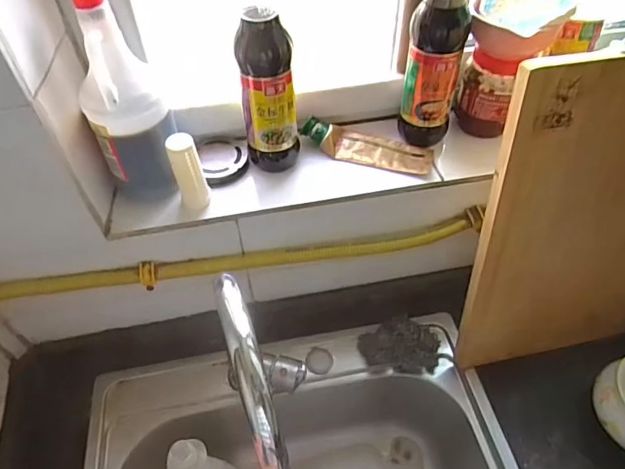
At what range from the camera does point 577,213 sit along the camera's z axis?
531mm

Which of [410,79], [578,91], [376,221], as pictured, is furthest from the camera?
[376,221]

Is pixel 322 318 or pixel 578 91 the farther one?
pixel 322 318

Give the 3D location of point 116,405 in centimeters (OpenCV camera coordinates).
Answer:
(-27.4, 23.9, 66.0)

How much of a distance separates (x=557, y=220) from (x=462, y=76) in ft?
0.695

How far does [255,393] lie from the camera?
0.339 m

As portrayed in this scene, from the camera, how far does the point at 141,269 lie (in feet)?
1.887

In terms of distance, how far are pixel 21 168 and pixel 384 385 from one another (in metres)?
0.643

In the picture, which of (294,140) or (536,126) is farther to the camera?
(294,140)

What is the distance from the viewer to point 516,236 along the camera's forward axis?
535mm

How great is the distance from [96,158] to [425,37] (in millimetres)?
387

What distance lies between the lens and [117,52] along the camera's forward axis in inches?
17.58

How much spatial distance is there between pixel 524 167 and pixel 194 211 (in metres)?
0.356

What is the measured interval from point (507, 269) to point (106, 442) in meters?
0.564

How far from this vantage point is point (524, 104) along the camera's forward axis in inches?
17.12

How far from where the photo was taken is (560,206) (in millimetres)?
516

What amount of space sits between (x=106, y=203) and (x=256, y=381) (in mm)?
320

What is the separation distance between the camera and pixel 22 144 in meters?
0.523

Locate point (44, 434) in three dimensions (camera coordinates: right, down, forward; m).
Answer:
(-0.353, 0.264, 0.624)

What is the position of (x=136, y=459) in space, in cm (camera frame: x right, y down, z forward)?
(-22.7, 29.1, 61.0)

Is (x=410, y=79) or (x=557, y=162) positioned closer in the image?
(x=557, y=162)

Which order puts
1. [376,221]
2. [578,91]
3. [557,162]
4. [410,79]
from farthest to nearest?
[376,221]
[410,79]
[557,162]
[578,91]

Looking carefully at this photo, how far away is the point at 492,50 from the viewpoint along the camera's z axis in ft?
1.848
